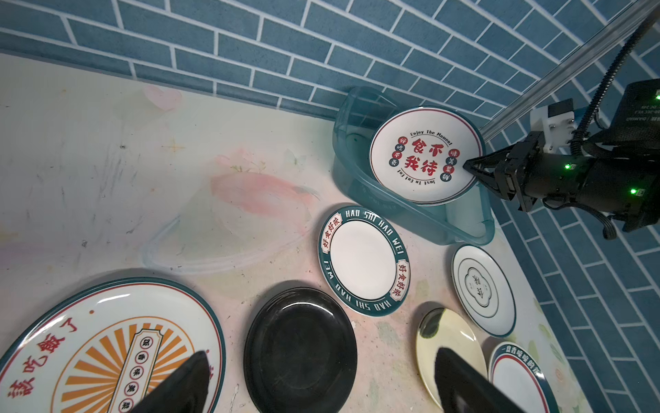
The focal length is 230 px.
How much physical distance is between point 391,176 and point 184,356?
0.41m

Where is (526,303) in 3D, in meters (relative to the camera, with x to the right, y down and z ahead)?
(0.498, 0.175, 0.560)

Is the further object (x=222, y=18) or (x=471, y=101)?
(x=471, y=101)

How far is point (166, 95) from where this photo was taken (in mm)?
379

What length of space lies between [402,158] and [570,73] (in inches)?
20.29

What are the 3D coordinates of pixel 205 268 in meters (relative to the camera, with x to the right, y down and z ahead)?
(-0.151, 0.052, 0.302)

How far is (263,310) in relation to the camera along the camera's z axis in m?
0.29

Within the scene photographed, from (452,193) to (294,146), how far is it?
30.5 cm

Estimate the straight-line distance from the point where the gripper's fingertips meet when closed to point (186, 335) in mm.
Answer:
238

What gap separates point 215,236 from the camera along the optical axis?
322 millimetres

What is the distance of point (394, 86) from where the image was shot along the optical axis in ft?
1.69

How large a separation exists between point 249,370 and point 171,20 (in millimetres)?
454

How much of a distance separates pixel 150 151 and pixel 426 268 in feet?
1.68

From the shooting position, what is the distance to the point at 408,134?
0.43m

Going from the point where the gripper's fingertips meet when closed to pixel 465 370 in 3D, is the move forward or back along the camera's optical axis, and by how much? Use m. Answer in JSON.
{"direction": "back", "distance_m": 0.017}

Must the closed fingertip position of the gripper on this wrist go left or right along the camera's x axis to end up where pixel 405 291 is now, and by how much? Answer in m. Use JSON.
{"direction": "right", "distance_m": 0.145}

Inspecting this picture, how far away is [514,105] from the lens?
653 millimetres

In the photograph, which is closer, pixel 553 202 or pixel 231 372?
pixel 231 372

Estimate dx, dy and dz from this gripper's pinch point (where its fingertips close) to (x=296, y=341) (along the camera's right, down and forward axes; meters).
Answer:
(-0.032, 0.090, 0.209)

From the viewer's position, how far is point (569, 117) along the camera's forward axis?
30.4 centimetres

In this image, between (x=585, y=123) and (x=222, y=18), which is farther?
(x=222, y=18)

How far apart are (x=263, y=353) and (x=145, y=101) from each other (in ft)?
1.29

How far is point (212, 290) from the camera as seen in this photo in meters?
0.30

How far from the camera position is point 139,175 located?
314mm

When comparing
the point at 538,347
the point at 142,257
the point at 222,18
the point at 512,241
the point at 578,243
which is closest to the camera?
the point at 142,257

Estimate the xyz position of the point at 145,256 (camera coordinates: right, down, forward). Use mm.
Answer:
(-214, 35, 281)

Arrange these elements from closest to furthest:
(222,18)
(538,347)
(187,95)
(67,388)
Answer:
(67,388) < (222,18) < (187,95) < (538,347)
